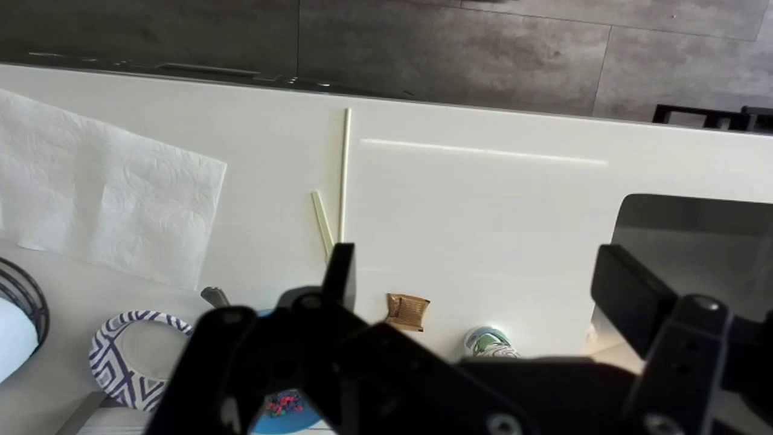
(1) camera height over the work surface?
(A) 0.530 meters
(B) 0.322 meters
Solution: A
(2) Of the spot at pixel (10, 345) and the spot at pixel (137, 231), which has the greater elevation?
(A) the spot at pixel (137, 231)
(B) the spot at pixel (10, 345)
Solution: B
